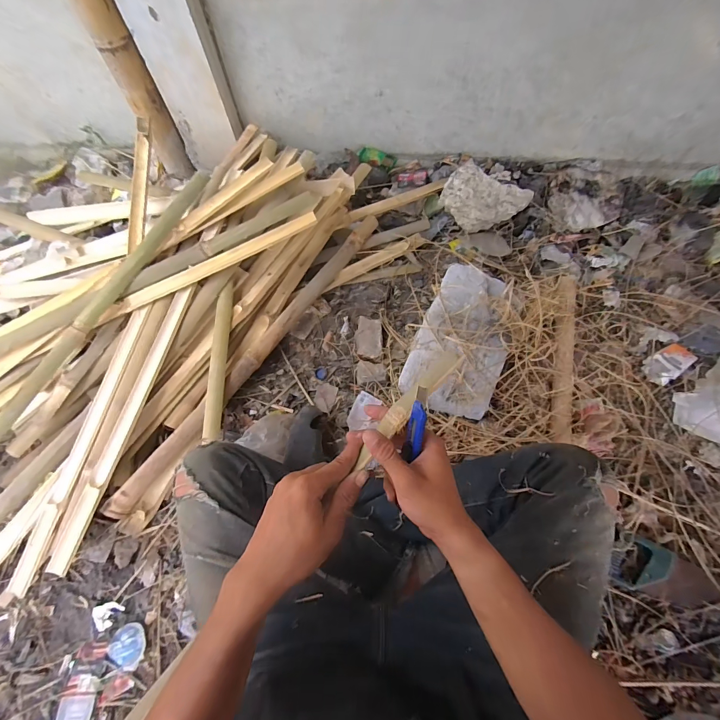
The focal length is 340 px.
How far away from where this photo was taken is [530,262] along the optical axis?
37.43 inches

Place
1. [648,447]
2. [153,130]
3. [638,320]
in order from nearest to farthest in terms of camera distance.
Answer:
[648,447] < [638,320] < [153,130]

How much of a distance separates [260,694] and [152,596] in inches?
16.21

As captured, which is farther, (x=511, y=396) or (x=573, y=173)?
(x=573, y=173)

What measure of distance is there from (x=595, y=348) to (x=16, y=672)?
1.331 m

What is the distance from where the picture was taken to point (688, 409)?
759 millimetres

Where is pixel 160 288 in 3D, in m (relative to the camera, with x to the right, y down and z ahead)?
(-0.446, -0.161, 0.764)

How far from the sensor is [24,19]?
825 millimetres

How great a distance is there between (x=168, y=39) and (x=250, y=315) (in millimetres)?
679

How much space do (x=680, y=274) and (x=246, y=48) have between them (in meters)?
1.262

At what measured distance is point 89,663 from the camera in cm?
61.4

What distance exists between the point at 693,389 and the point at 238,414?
3.457ft

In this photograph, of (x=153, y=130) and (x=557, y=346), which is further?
(x=153, y=130)

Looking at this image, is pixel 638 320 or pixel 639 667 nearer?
pixel 639 667

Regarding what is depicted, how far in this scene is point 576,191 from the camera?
972 mm

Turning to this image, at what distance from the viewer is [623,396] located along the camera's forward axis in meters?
0.775

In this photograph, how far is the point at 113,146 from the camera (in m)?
1.095

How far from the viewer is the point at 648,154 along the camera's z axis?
973 mm

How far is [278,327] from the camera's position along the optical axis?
31.82 inches

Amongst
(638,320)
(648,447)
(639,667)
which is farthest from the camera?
(638,320)

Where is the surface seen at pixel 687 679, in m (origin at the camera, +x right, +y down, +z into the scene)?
(0.565, 0.550, 0.589)

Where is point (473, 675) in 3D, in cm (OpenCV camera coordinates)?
(13.4, 37.2, 40.3)

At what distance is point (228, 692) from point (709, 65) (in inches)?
55.63
